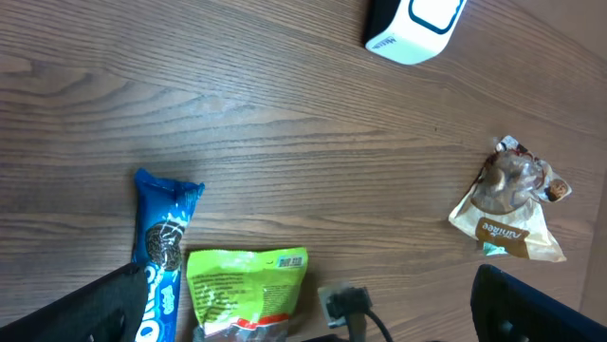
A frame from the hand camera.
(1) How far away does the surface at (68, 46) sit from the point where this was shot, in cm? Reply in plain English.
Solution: The z-distance from the camera to the surface at (68, 46) is 25.1cm.
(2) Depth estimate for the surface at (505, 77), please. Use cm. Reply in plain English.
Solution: In this image, the depth of the surface at (505, 77) is roughly 54.0cm.
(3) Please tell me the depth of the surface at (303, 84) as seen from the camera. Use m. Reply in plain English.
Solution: The surface at (303, 84) has a depth from the camera of 0.355m.
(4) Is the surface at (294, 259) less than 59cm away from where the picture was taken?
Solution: yes
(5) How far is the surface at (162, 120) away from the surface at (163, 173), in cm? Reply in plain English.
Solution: From the surface at (162, 120) to the surface at (163, 173) it is 5.1cm.
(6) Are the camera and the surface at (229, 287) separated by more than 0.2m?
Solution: yes
